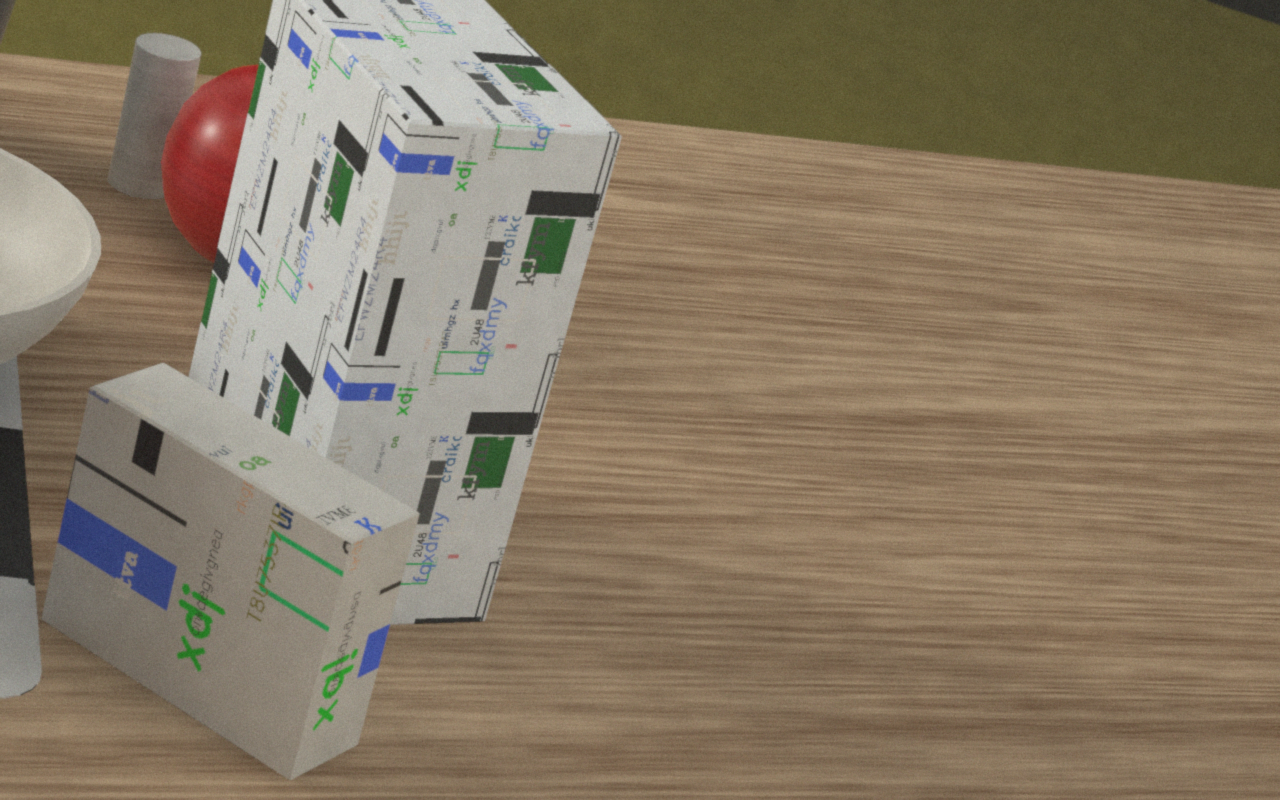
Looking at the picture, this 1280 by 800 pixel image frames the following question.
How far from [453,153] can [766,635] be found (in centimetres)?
20.3

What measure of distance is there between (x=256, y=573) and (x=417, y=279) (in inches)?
3.63

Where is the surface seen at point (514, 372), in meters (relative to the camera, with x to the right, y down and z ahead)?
(-0.034, -0.008, 0.829)

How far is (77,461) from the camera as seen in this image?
0.79 meters

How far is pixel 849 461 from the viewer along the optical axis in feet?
3.38

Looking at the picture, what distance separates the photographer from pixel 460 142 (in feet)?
2.57

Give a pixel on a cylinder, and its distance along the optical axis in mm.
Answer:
(151, 111), 1055 mm

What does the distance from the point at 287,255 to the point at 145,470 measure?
0.297 ft

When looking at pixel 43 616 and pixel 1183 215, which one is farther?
pixel 1183 215

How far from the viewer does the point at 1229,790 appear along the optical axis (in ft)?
2.95

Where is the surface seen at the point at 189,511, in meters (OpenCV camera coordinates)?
(-0.115, 0.028, 0.770)

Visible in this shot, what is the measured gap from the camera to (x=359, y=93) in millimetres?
798

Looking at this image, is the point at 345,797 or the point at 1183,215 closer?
the point at 345,797

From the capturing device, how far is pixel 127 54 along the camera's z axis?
2865 mm

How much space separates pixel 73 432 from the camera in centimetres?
90.6

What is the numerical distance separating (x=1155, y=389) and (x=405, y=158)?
1.532ft

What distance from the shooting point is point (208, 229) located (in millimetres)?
1004

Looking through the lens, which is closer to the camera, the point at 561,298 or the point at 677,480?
the point at 561,298
